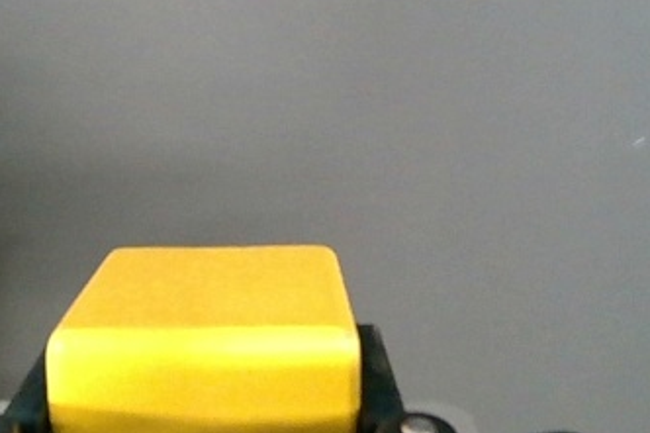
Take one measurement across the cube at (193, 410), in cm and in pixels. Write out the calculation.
True size ≈ 4.9 cm
Edge pixels: (49, 410), (357, 410)
Size in pixels = 357 − 49 = 308 px
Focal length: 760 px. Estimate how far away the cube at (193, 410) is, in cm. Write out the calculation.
Depth = focal length × true size ÷ size in pixels = 760 × 4.9 ÷ 308 = 12.1 cm
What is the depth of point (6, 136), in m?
0.724
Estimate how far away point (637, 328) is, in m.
0.656
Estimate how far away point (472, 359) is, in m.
0.689
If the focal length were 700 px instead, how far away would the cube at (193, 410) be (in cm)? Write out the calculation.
Depth = focal length × true size ÷ size in pixels = 700 × 4.9 ÷ 308 = 11.1 cm
